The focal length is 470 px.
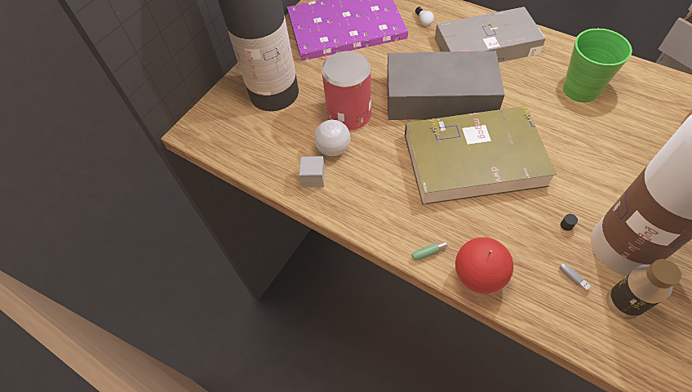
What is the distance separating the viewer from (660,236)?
53.8cm

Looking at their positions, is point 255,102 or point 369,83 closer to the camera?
point 369,83

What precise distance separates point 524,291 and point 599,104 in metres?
0.371

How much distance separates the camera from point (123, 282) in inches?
60.49

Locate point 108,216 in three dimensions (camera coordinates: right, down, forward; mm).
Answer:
(-839, 74, 1669)

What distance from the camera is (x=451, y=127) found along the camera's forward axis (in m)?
0.733

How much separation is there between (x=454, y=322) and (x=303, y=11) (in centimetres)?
97.6

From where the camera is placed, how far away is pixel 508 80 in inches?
32.41

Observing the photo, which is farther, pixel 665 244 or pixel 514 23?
pixel 514 23

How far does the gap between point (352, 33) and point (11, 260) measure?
1451 mm

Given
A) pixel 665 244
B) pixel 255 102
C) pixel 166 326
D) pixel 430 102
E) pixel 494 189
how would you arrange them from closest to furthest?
pixel 665 244 < pixel 494 189 < pixel 430 102 < pixel 255 102 < pixel 166 326

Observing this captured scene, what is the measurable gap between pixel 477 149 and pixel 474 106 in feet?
0.284

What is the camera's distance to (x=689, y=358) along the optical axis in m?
0.572

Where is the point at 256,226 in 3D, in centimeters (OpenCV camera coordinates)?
(-23.6, 8.1, 124.5)

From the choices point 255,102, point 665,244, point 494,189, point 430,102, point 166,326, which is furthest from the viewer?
point 166,326

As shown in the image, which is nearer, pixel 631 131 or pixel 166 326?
pixel 631 131

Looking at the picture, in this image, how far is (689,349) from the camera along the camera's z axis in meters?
0.578

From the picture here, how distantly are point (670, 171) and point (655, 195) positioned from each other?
38 mm

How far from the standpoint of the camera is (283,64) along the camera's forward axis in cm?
74.5

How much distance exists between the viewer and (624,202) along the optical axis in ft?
1.866

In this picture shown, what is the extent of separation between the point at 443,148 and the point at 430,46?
262mm

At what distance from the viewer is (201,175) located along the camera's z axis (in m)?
0.940

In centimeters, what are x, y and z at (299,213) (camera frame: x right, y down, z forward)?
(-7.0, 2.6, 70.7)
